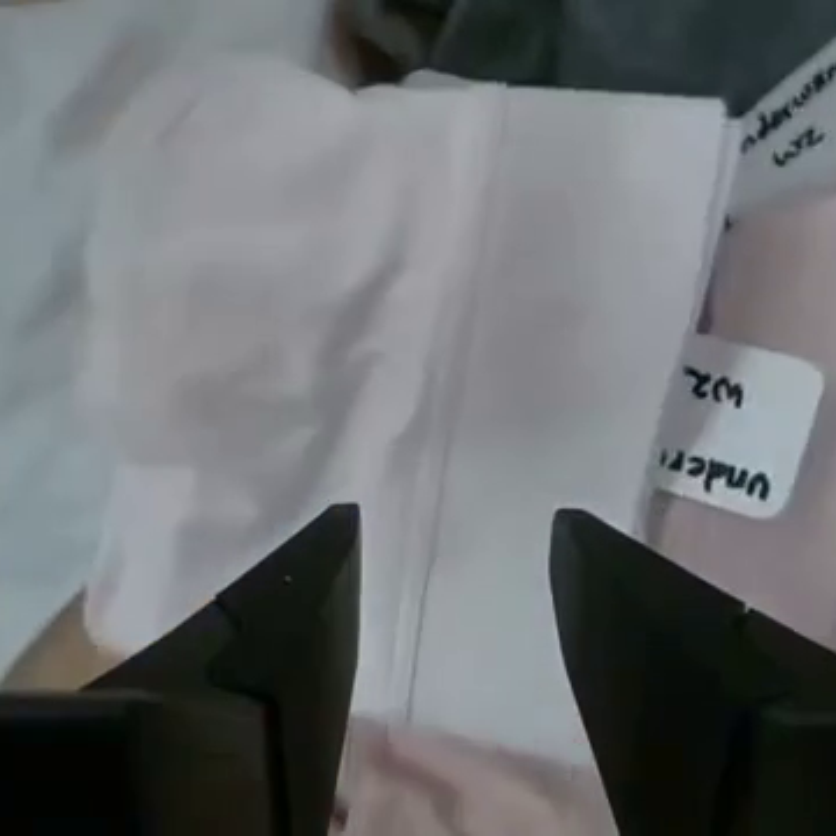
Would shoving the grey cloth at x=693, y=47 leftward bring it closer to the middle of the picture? yes
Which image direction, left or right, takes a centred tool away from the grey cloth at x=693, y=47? left
